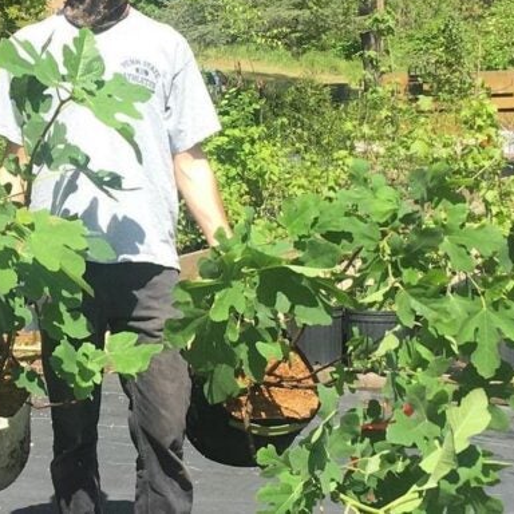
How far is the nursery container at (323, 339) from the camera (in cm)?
642.6
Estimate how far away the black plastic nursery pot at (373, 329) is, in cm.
638.7
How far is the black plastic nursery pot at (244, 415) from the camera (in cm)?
263.3
